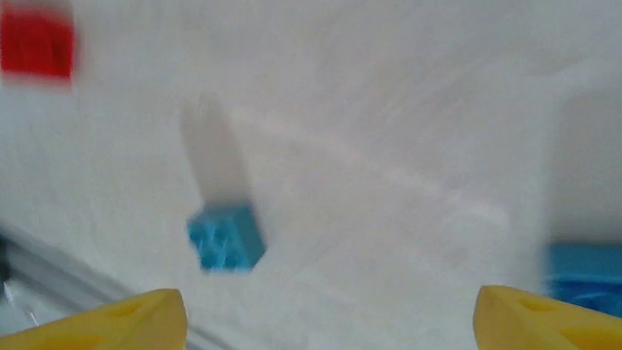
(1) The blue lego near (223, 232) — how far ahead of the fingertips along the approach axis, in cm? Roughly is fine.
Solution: ~10 centimetres
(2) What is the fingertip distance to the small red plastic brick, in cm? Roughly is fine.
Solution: ~21 centimetres
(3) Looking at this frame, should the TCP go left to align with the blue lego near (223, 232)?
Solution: yes
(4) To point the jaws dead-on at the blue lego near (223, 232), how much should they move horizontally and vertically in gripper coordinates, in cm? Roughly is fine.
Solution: left 5 centimetres; down 6 centimetres
